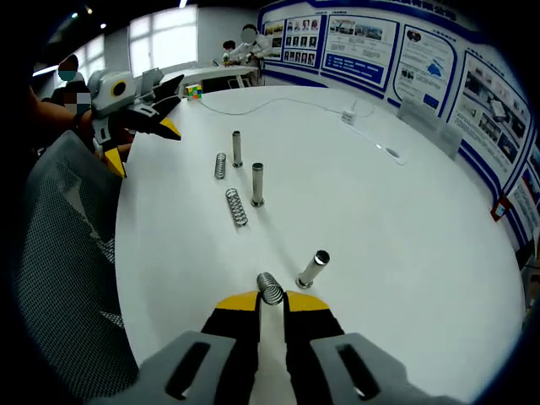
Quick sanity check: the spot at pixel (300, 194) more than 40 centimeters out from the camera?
No
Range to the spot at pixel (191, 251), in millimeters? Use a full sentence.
Seen from the camera, the spot at pixel (191, 251) lies at a depth of 173 millimeters.
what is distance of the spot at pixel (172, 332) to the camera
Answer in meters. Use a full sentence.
The spot at pixel (172, 332) sits 0.115 meters from the camera.
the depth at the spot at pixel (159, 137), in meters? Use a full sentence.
The distance between the lens and the spot at pixel (159, 137) is 0.338 meters.
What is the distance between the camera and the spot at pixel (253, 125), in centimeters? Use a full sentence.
Along the camera's viewing axis, the spot at pixel (253, 125) is 37.9 centimeters out.
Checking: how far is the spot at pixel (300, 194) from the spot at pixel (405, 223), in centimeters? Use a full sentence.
The vector from the spot at pixel (300, 194) to the spot at pixel (405, 223) has a length of 17.3 centimeters.
